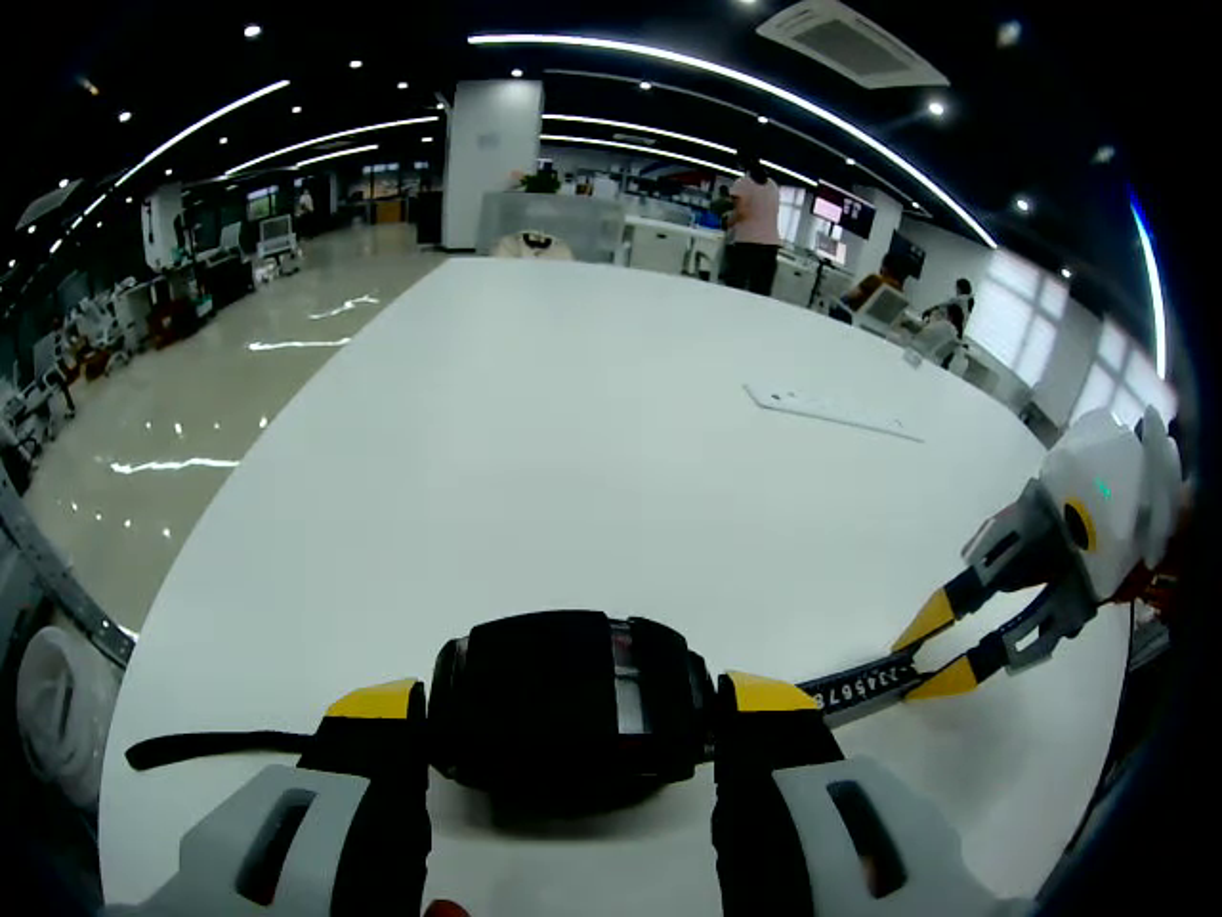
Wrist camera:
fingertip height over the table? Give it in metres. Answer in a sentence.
The fingertips are 0.055 m off the table.
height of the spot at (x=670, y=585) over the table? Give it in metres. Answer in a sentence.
The spot at (x=670, y=585) is 0.000 m above the table.
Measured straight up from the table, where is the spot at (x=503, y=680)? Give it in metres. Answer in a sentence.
The spot at (x=503, y=680) is 0.087 m above the table.
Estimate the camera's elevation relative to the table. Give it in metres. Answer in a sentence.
The lens's height over the table is 0.174 m.
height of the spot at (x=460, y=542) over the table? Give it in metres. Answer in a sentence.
Relative to the table, the height of the spot at (x=460, y=542) is 0.000 m.
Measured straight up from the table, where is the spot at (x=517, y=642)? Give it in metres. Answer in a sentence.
The spot at (x=517, y=642) is 0.089 m above the table.
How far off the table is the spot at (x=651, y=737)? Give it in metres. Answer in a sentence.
Relative to the table, the height of the spot at (x=651, y=737) is 0.086 m.
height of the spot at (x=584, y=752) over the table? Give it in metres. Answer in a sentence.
Relative to the table, the height of the spot at (x=584, y=752) is 0.086 m.
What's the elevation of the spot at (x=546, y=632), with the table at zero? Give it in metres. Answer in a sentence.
Relative to the table, the height of the spot at (x=546, y=632) is 0.091 m.
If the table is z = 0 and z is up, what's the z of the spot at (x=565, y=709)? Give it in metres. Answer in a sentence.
Measured up from the table, the spot at (x=565, y=709) is at 0.090 m.
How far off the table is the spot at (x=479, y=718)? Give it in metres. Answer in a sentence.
Measured up from the table, the spot at (x=479, y=718) is at 0.085 m.
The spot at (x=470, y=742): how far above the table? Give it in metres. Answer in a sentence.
Relative to the table, the height of the spot at (x=470, y=742) is 0.082 m.
